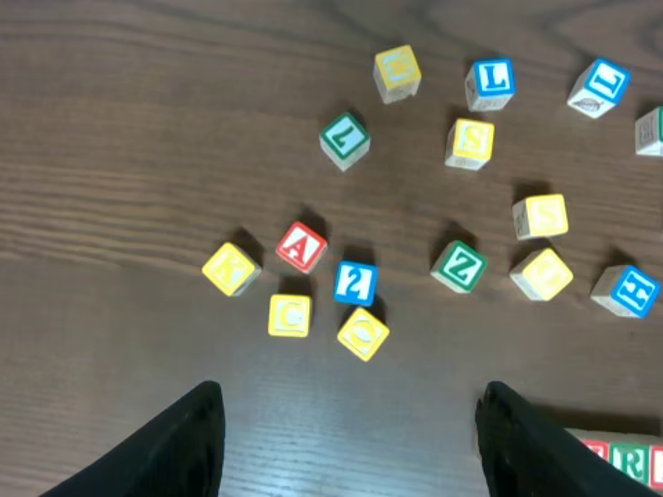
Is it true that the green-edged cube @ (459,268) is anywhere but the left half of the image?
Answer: yes
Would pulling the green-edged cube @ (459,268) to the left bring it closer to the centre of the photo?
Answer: yes
